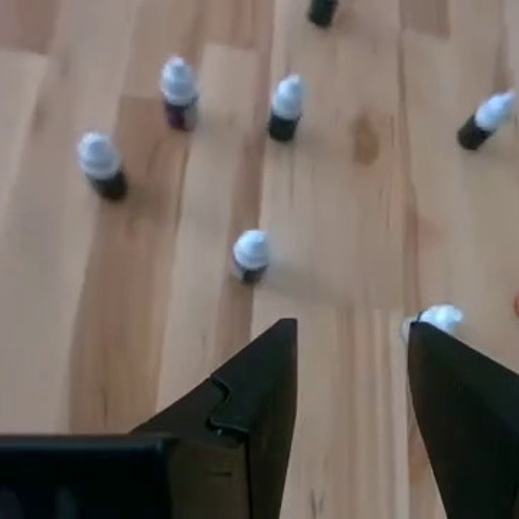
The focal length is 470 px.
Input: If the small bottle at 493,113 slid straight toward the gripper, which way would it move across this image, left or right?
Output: Left
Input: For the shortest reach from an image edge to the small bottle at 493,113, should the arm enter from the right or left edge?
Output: Right
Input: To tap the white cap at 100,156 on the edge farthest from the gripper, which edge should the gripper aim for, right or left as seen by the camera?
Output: Left
